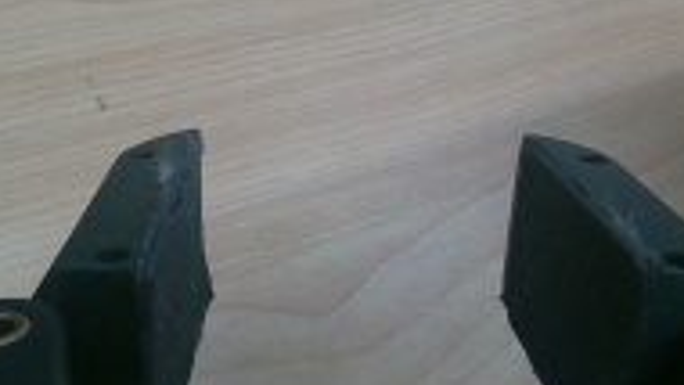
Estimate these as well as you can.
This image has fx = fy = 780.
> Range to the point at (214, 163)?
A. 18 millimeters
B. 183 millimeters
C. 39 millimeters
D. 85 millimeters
B. 183 millimeters
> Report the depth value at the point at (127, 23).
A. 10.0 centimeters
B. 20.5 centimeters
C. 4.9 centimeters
B. 20.5 centimeters
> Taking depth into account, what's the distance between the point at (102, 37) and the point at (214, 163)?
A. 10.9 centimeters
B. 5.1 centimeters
B. 5.1 centimeters
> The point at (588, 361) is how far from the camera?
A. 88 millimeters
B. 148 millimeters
A. 88 millimeters
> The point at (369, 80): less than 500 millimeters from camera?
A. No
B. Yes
B. Yes
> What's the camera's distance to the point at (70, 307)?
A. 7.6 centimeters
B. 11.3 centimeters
A. 7.6 centimeters
